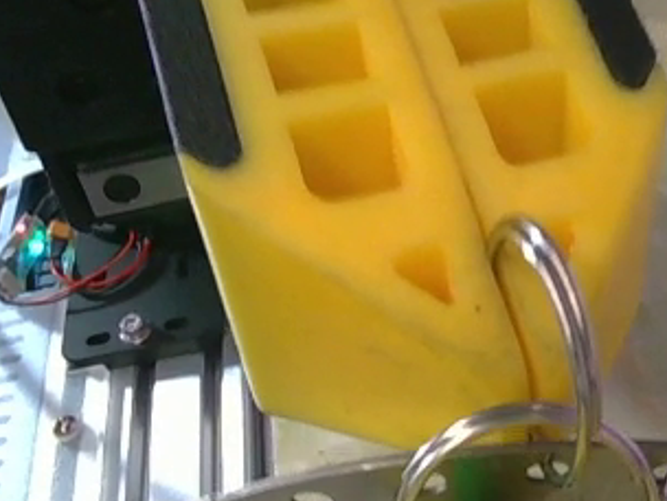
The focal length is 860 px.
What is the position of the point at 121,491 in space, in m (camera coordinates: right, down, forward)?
(-0.083, 0.096, 0.347)

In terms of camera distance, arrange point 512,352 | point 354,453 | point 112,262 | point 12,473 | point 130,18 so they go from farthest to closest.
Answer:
point 112,262
point 12,473
point 354,453
point 130,18
point 512,352

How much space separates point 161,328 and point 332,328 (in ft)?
1.053

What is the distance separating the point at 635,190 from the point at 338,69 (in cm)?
3.4

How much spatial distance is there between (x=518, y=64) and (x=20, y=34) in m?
0.073

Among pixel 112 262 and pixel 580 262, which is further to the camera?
pixel 112 262

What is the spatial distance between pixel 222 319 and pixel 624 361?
6.91 inches

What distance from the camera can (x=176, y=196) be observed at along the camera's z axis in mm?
156

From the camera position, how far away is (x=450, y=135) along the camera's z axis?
0.085 metres

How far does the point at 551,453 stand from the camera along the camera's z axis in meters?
0.078

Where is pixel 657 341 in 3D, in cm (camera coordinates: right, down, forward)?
(13.4, 3.7, 33.8)

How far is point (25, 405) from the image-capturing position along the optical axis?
0.388 meters

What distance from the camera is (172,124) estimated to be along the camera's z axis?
0.087 meters

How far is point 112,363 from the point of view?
0.391 meters

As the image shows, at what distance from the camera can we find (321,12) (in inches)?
3.66

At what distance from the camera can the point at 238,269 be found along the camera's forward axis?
0.276 ft

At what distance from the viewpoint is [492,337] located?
0.244 feet

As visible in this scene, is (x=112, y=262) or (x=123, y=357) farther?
(x=112, y=262)

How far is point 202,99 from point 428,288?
0.029 meters

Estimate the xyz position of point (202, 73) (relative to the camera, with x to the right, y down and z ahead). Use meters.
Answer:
(-0.013, -0.018, 0.090)

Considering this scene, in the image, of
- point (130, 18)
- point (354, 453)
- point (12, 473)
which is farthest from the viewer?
point (12, 473)

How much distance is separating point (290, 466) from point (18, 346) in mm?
152

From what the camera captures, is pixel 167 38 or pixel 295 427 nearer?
pixel 167 38
